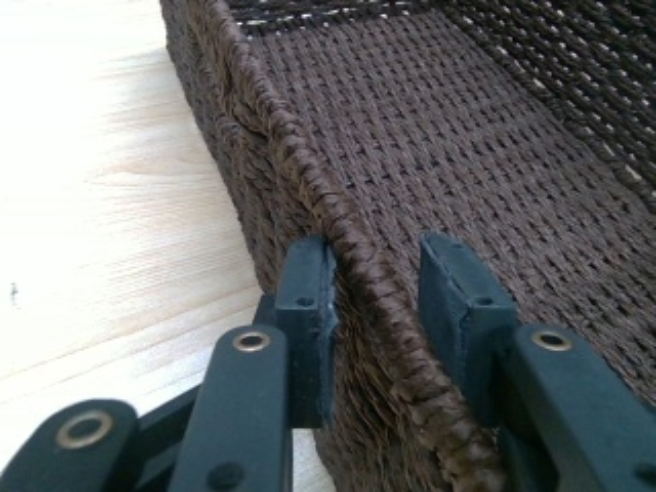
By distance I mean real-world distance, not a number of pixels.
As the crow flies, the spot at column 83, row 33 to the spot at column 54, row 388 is 28.8 cm.
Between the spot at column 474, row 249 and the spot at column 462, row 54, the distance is 18.9 cm.
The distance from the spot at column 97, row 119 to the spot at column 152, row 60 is 7.7 cm.
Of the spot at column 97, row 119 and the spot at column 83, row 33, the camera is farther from the spot at column 83, row 33.
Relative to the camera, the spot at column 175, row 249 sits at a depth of 22.7 cm.
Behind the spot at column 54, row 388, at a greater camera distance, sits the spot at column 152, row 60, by 15.2 cm.
